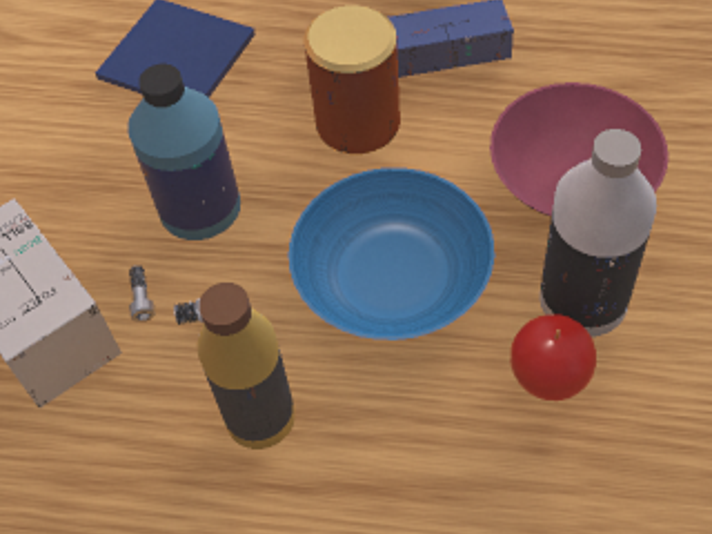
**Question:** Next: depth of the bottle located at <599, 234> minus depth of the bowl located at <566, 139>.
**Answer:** -209 mm

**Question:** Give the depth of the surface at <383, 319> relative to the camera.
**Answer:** 803 mm

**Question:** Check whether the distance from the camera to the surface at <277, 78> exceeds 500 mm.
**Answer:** yep

